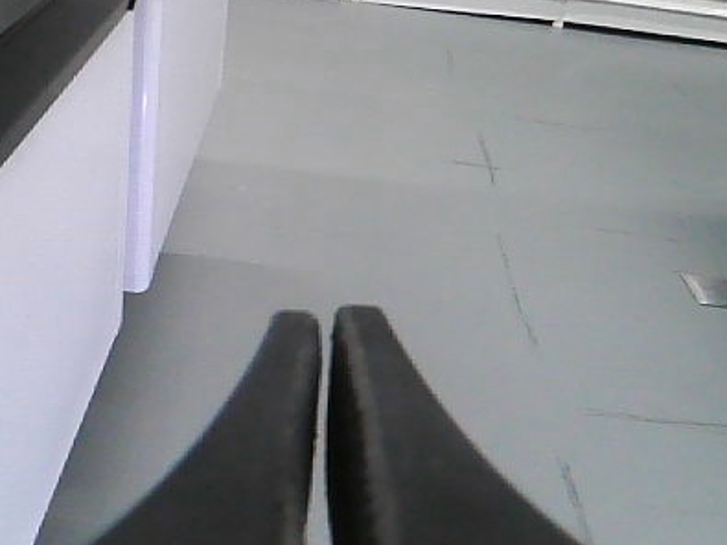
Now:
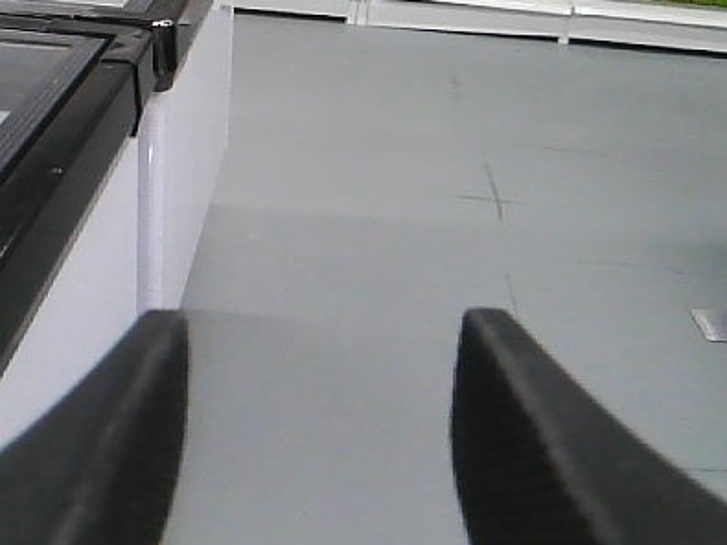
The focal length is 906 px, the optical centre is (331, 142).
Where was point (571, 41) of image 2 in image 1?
[566, 25]
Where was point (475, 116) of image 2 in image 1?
[469, 89]
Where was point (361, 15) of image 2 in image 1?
out of view
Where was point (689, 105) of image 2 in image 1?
[682, 89]
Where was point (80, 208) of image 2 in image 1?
[75, 46]
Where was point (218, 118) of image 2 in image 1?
[212, 50]
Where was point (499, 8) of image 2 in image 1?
out of view
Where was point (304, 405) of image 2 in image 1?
hidden
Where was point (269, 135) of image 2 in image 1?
[261, 96]
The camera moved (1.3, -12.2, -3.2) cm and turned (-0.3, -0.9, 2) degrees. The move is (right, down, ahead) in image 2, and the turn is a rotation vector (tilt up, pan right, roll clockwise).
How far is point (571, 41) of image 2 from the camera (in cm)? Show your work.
In image 1: (566, 25)
Lens distortion: small
Corrected for the turn = (566, 25) rotated by (0.3, 0.9, -2) degrees = (577, 11)
Parallax in y = 11 - 41 = -30 px
Pixels from centre = 11 - 142 = -131 px
Depth = (focal length * move down - pixels from centre * move ahead) / parallax = (906 * (-12.2) - (-131) * (-3.2)) / (-30) = (-11053.2 - 419.2) / (-30) = -11472.4 / (-30) = 382.4 cm
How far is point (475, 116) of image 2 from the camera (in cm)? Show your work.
In image 1: (469, 89)
Lens distortion: small
Corrected for the turn = (469, 89) rotated by (0.3, 0.9, -2) degrees = (482, 79)
Parallax in y = 79 - 116 = -37 px
Pixels from centre = 79 - 142 = -63 px
Depth = (focal length * move down - pixels from centre * move ahead) / parallax = (906 * (-12.2) - (-63) * (-3.2)) / (-37) = (-11053.2 - 201.6) / (-37) = -11254.8 / (-37) = 304.2 cm
